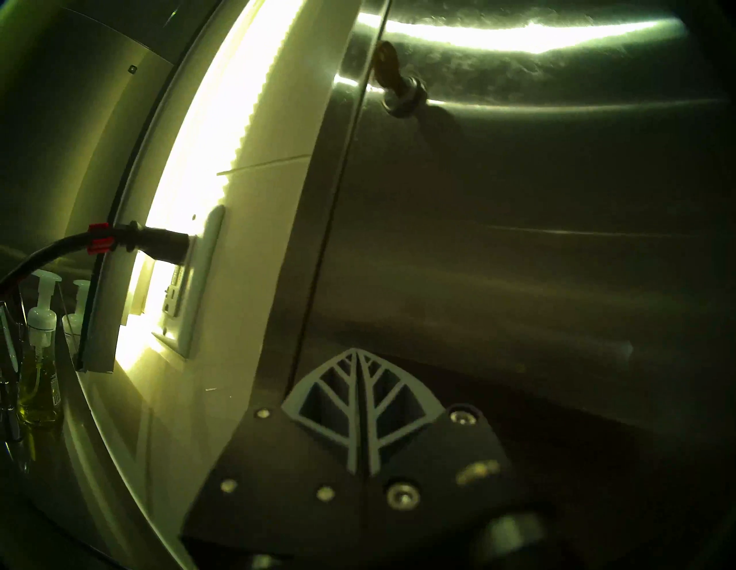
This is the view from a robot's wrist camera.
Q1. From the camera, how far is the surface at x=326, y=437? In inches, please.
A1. About 2.5 inches

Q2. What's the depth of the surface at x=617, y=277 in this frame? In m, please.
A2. About 0.074 metres

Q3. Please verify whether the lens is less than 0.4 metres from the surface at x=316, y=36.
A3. Yes

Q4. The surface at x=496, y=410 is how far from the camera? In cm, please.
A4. About 8.4 centimetres

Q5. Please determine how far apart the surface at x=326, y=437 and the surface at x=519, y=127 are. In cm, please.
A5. About 12.5 centimetres

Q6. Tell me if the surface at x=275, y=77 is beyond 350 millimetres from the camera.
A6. No

